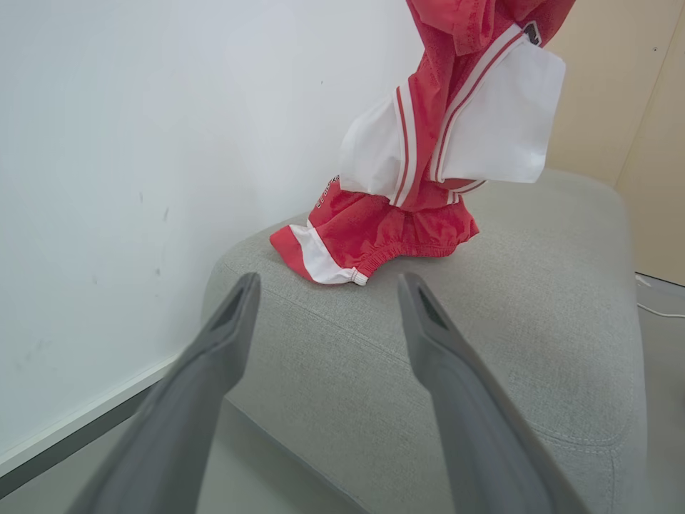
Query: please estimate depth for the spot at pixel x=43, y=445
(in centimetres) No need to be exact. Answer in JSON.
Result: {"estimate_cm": 47}
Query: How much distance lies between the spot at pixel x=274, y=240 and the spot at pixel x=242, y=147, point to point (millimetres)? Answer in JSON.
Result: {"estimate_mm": 269}
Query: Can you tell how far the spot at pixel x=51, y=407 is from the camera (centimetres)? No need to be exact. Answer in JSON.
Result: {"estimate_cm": 48}
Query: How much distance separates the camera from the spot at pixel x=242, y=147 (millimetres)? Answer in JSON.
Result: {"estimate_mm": 637}
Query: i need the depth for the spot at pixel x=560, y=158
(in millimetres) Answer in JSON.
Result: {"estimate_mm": 1365}
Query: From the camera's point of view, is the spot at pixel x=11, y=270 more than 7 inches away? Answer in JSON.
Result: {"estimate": true}
